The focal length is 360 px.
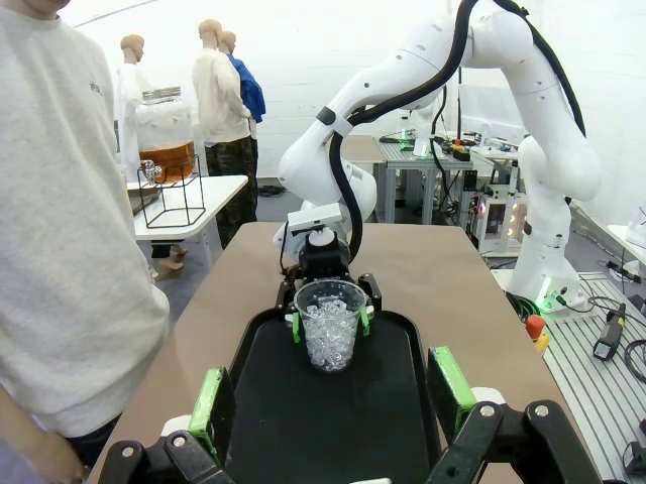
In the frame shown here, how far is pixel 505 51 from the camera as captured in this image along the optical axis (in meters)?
0.45

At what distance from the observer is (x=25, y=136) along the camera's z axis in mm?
274

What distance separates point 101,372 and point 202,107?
81.02 inches

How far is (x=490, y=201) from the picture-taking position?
2.50m

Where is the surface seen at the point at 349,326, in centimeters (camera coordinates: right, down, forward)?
(2.4, 8.2, 45.3)

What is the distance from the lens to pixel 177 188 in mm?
1242

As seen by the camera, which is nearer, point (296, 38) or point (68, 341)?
point (68, 341)

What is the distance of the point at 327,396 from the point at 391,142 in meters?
2.70

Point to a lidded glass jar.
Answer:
(163, 111)

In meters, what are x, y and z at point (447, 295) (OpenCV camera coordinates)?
(0.219, 0.065, 0.657)

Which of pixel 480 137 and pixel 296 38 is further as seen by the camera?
pixel 296 38

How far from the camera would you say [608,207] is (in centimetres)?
264.9

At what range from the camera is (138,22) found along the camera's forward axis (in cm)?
318.4

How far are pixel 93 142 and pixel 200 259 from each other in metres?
2.25

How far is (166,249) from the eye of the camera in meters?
2.46

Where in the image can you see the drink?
(169, 158)

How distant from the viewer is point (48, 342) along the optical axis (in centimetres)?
32.6

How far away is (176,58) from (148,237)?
3.60m

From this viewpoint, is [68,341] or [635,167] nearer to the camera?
[68,341]
